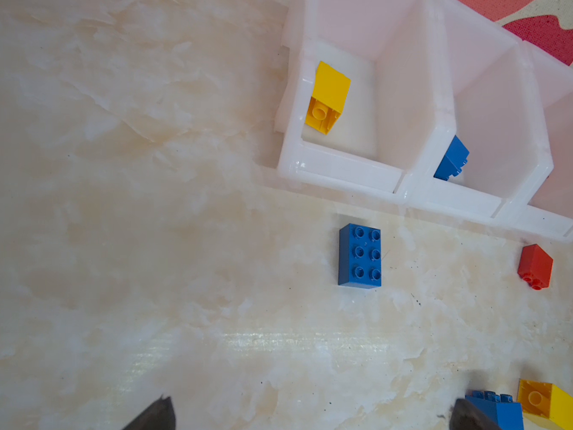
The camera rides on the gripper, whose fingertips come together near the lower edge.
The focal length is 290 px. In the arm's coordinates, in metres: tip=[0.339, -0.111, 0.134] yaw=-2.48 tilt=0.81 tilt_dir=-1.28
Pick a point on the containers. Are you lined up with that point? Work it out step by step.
Containers: pixel (408, 189)
Where the gripper would land if it went straight down: (247, 372)
Offset right in the image ≈ 0.125 m
Offset up in the image ≈ 0.138 m
Image right, in the arm's axes = (cos(yaw), sin(yaw)) = (cos(-2.48), sin(-2.48)) = (-0.789, -0.614)
Image up, in the arm's axes = (-sin(yaw), cos(yaw)) = (0.614, -0.789)
Move = offset right × image right + offset up × image up = 0.125 × (-0.789, -0.614) + 0.138 × (0.614, -0.789) = (-0.014, -0.186) m
Goal = tip + move = (0.339, -0.111) + (-0.014, -0.186) = (0.325, -0.297) m
Length of the move = √((-0.014)² + (-0.186)²) = 0.187 m
Lined up (within 0.02 m)? 0.187 ≥ 0.02, so no
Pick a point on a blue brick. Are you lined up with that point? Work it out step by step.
Blue brick: pixel (360, 256)
Where the gripper would land if it went straight down: (247, 372)
Offset right in the image ≈ 0.086 m
Offset up in the image ≈ 0.083 m
Image right, in the arm's axes = (cos(yaw), sin(yaw)) = (cos(-2.48), sin(-2.48)) = (-0.789, -0.614)
Image up, in the arm's axes = (-sin(yaw), cos(yaw)) = (0.614, -0.789)
Move = offset right × image right + offset up × image up = 0.086 × (-0.789, -0.614) + 0.083 × (0.614, -0.789) = (-0.017, -0.118) m
Goal = tip + move = (0.339, -0.111) + (-0.017, -0.118) = (0.322, -0.229) m
Length of the move = √((-0.017)² + (-0.118)²) = 0.119 m
Lined up (within 0.02 m)? 0.119 ≥ 0.02, so no
